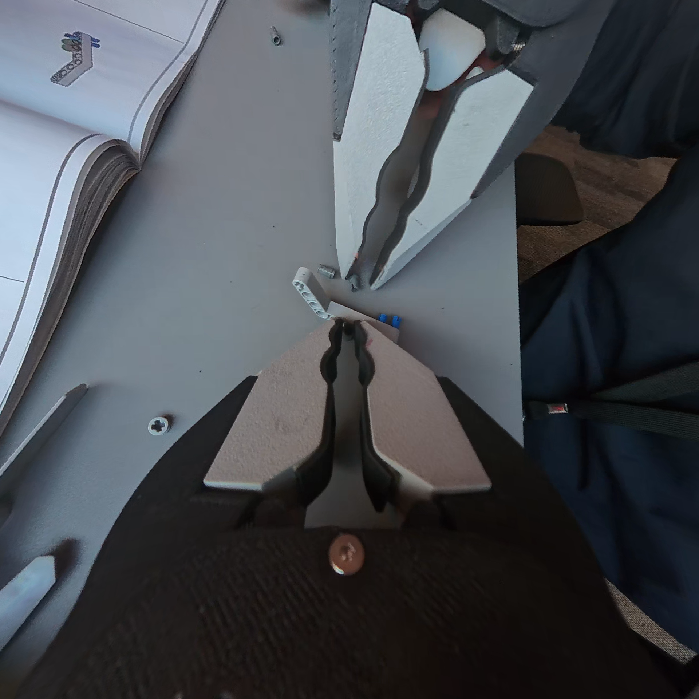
<question>How far does the grey table near <226, 226> lie from the point of view of this shot, in mm? Leave out the unit.</question>
<answer>159</answer>
<question>How far is the bent light-grey lego beam near <310, 295> from me, looking through this camera, in mm? Leave out the unit.</question>
<answer>144</answer>
<question>What's the distance from my viewpoint to the pin near <353, 283>, in mm? Leave out the unit.</question>
<answer>166</answer>
